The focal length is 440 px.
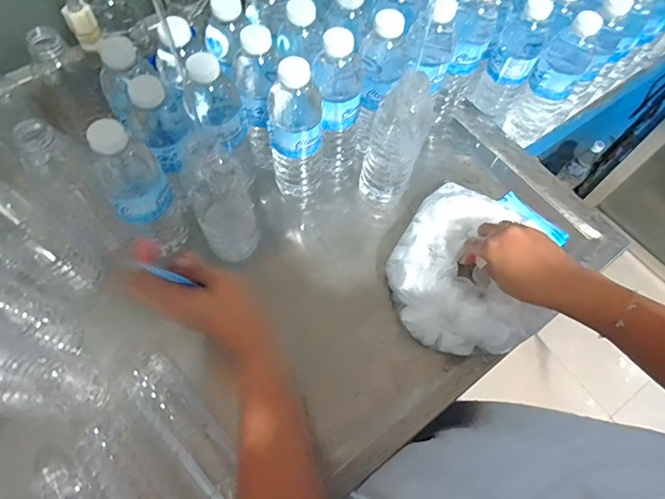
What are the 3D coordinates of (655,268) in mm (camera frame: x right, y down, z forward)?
(1115, 66, 1521)

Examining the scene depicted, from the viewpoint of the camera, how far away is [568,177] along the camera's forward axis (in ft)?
5.145

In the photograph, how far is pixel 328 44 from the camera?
451 millimetres

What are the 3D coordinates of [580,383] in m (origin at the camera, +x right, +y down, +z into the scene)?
(0.730, 0.396, 1.299)

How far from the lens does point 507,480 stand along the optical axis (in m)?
0.262

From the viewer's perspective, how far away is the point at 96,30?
47.4 cm

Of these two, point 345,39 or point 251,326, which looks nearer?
point 251,326

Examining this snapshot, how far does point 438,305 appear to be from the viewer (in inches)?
19.69

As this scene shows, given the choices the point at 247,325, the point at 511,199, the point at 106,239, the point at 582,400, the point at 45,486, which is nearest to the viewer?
the point at 247,325

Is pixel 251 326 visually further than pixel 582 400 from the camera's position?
No

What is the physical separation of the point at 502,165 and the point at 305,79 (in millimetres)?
348

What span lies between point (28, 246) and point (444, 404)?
466 mm

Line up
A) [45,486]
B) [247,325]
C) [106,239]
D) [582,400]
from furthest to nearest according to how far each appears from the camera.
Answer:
1. [582,400]
2. [106,239]
3. [45,486]
4. [247,325]

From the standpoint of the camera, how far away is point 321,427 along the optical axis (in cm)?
46.9

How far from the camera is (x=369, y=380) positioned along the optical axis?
0.506m

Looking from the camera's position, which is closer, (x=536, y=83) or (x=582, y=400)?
(x=536, y=83)

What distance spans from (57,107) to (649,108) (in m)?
1.488

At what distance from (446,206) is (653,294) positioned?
53.81 inches

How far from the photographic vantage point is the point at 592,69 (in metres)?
0.622

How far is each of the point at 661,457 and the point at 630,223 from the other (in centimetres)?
178.2

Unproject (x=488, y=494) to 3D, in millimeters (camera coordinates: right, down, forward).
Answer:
(92, 144, 260)

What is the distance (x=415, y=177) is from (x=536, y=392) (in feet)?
3.187

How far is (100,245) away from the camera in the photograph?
546 millimetres
